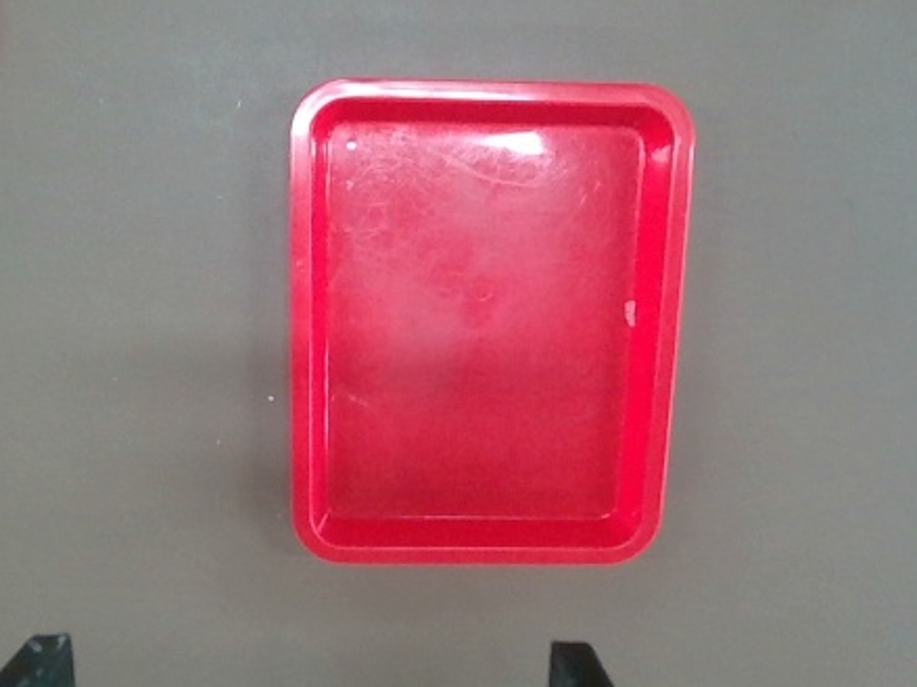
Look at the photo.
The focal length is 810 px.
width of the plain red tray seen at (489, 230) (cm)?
approximately 26 cm
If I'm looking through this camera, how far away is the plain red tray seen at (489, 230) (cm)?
approximately 56 cm
